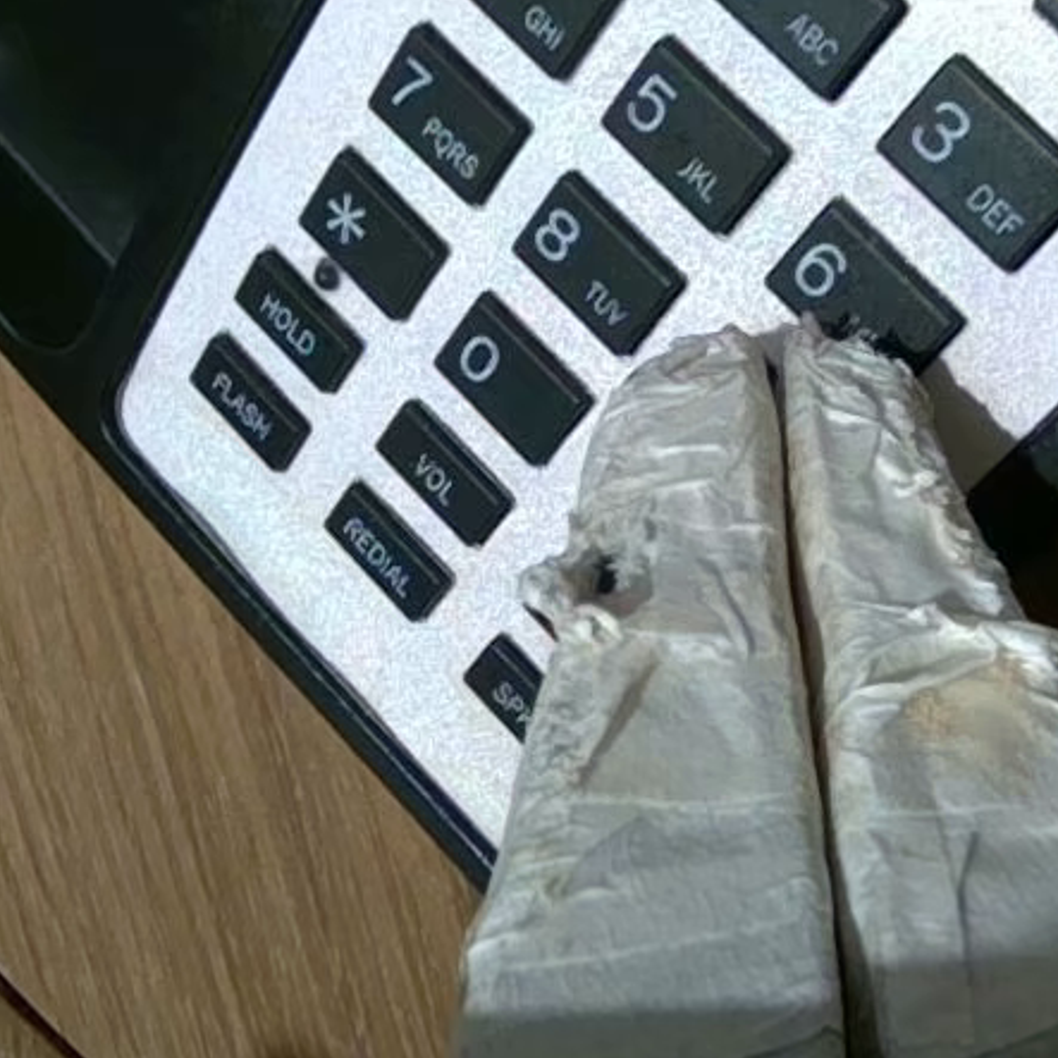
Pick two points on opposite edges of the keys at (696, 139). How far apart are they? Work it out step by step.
Real size ≈ 1.5 cm
Edge pixels: (632, 77), (756, 196)
Size in the image = √((756 - 632)² + (196 - 77)²) = 172 px
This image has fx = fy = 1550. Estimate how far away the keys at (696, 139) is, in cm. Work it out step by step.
Depth = focal length · real size / size in the image = 1550 · 1.5 / 172 = 13.5 cm
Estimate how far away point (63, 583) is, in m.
0.227
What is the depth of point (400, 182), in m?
0.146
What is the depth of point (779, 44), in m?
0.123
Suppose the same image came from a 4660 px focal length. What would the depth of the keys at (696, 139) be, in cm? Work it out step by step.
Depth = focal length · real size / size in the image = 4660 · 1.5 / 172 = 40.6 cm
